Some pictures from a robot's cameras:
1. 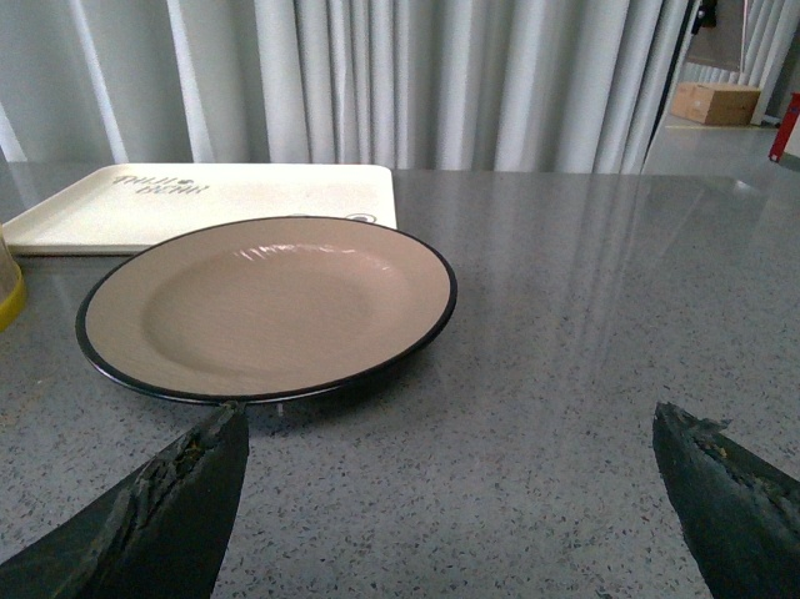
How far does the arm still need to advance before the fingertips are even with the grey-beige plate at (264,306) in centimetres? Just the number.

22.1

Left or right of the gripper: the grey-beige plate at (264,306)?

left

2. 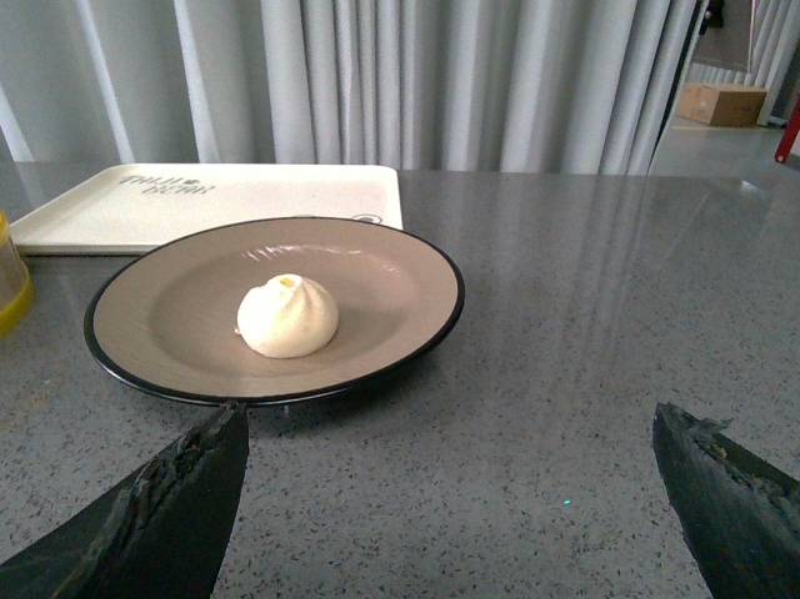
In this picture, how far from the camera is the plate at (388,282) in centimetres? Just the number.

35.1

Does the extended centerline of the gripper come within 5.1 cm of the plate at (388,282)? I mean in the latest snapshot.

No.

